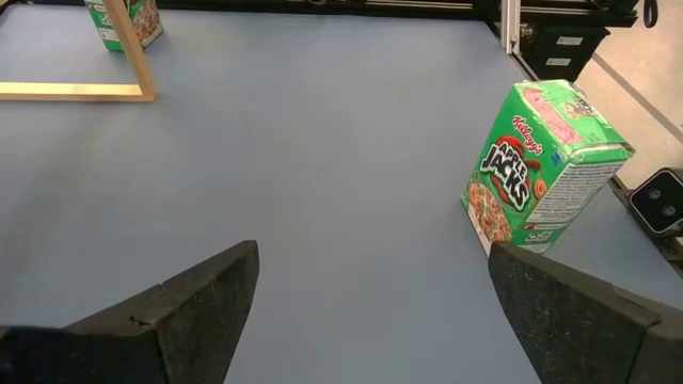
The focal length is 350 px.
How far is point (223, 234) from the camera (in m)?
0.281
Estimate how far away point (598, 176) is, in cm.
19.8
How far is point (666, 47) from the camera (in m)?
2.554
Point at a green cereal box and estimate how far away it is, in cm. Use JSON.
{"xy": [539, 160], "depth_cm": 20.9}
